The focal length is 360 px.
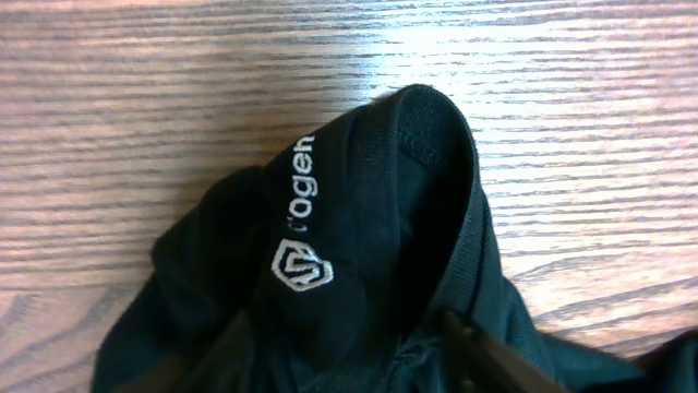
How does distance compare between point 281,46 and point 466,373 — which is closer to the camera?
point 466,373

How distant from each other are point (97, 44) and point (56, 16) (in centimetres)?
1.3

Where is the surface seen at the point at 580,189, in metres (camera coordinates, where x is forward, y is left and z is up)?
(0.126, -0.083, 0.003)

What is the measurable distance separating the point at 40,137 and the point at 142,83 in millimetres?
37

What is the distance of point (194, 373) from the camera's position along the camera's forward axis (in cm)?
6.1

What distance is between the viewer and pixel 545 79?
0.118 metres

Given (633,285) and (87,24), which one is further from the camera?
(633,285)

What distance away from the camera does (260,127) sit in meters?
0.116

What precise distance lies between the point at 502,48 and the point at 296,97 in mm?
69

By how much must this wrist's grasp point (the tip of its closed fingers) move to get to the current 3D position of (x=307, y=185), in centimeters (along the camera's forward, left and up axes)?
(0.2, 1.1, 3.7)

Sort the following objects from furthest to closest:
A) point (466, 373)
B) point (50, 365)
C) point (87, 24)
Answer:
point (50, 365) → point (87, 24) → point (466, 373)

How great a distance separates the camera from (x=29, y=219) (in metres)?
0.117

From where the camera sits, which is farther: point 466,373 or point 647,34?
point 647,34

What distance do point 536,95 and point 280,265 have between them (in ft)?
0.328

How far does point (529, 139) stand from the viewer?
0.122 meters

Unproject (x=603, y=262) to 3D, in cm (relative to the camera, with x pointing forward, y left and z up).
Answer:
(13.2, -9.6, -2.5)

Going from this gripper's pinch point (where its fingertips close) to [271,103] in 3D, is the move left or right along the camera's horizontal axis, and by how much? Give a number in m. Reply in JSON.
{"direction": "left", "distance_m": 0.025}

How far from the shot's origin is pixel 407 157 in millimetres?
103

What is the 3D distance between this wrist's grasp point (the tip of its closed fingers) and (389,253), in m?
0.022

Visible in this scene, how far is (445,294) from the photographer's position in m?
0.093

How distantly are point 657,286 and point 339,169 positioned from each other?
0.442ft

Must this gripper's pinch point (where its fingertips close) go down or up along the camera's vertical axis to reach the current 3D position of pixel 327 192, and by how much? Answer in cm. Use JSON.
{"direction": "up", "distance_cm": 3.5}

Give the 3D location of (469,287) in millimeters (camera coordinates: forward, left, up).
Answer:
(95, -32, -24)

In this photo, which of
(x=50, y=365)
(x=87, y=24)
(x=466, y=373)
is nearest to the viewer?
(x=466, y=373)

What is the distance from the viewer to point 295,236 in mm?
95

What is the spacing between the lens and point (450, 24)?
0.113m
